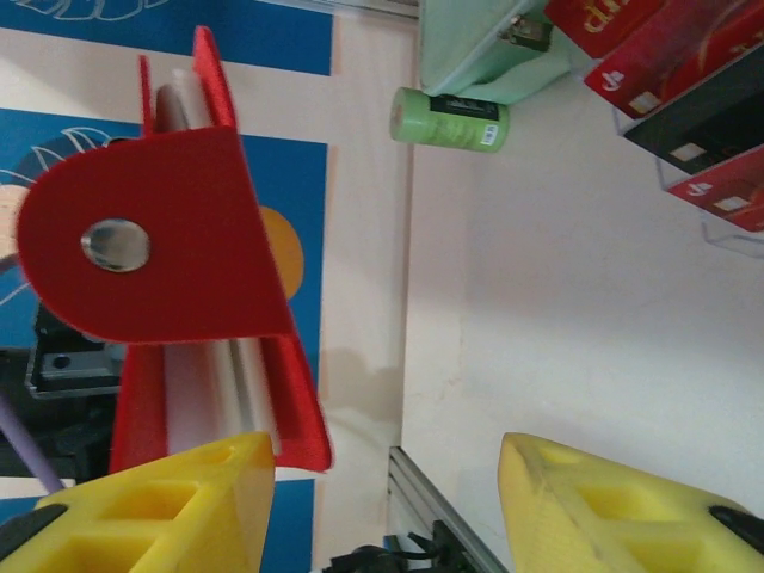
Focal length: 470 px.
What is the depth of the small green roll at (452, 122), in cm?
45.0
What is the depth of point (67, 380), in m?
0.180
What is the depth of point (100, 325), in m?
0.079
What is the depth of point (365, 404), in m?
0.768
